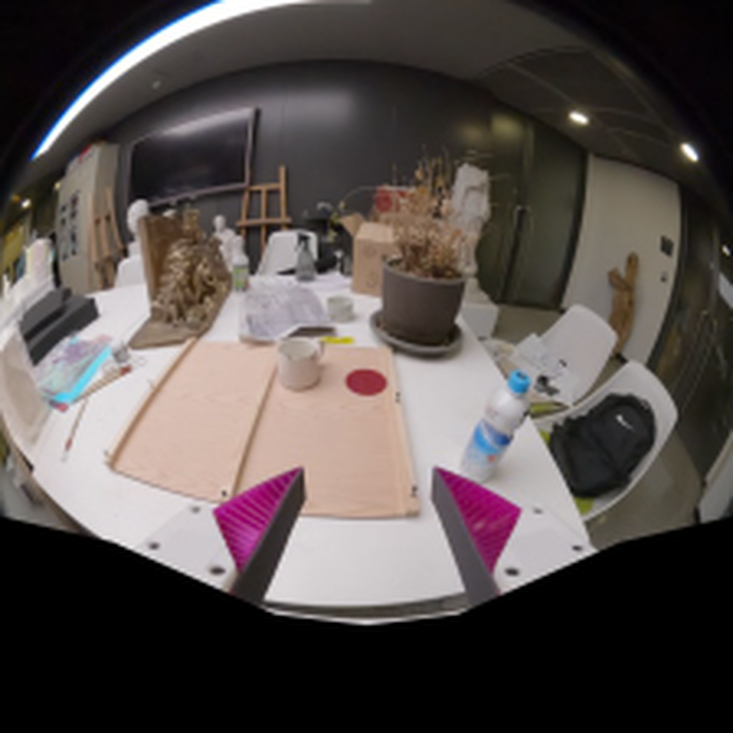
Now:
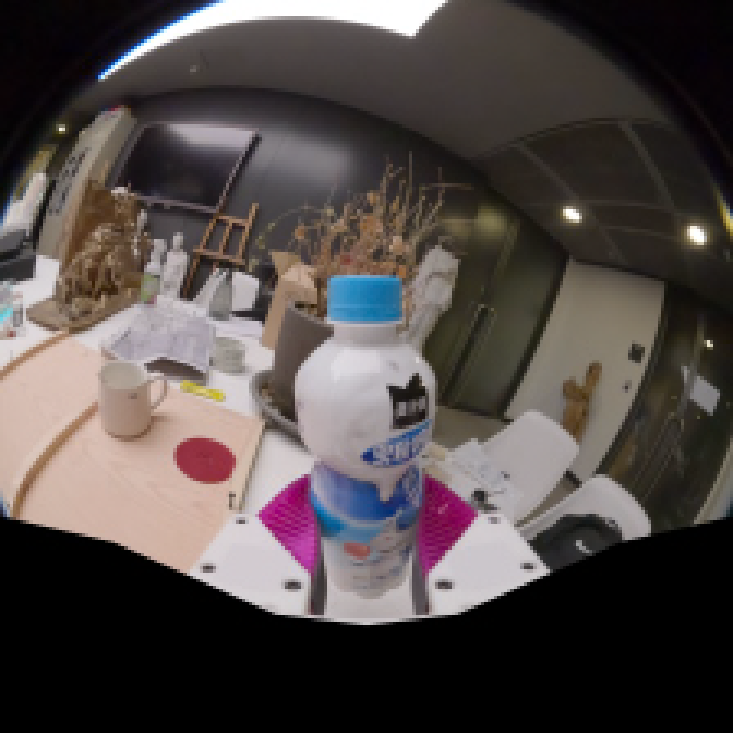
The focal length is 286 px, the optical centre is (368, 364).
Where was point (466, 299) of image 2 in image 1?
[503, 203]
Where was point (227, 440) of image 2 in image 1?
[373, 366]
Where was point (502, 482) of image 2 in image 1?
[560, 369]
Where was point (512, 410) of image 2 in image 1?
[566, 300]
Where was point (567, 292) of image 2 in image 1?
[595, 186]
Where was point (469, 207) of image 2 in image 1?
[482, 119]
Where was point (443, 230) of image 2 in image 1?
[465, 146]
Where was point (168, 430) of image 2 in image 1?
[332, 372]
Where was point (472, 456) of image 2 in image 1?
[534, 348]
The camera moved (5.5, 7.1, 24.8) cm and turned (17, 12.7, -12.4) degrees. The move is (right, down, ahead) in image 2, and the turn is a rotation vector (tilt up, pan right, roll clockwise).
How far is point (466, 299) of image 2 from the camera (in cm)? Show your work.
Same point in image 1: (503, 203)
Lens distortion: too large to triangulate
Estimated depth ≈ 302.6 cm
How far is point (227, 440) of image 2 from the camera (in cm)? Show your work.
Same point in image 1: (373, 366)
Lens distortion: too large to triangulate
Estimated depth ≈ 38.6 cm
